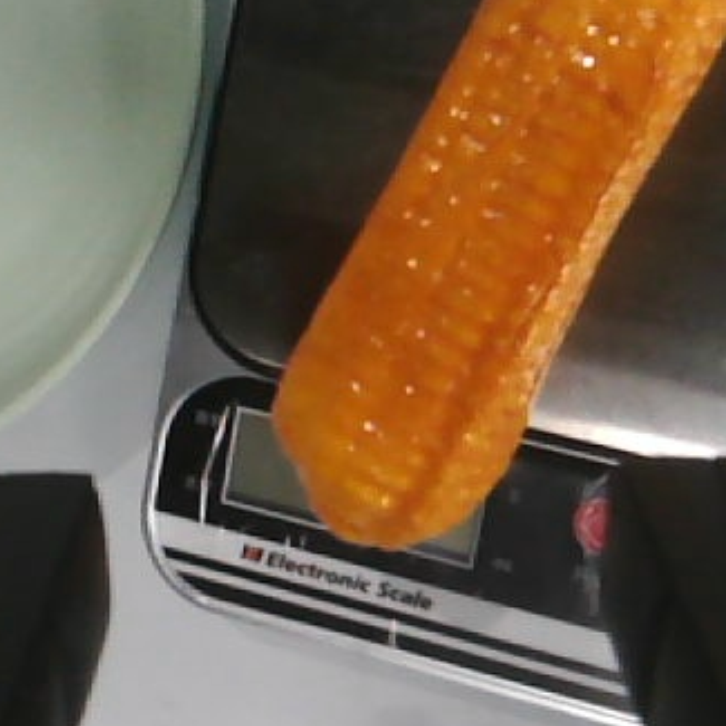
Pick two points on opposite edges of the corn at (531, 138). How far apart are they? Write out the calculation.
True span ≈ 3.4 cm
Endpoints: (436, 90), (635, 191)
Apparent span = √((635 - 436)² + (191 - 90)²) = 223 px
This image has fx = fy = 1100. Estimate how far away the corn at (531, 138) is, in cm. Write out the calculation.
Depth = focal length × true span / apparent span = 1100 × 3.4 / 223 = 16.8 cm
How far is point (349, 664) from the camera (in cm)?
25.5
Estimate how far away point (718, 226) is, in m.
0.196
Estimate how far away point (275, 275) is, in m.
0.213
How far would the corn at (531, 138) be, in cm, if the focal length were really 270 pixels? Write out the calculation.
Depth = focal length × true span / apparent span = 270 × 3.4 / 223 = 4.1 cm
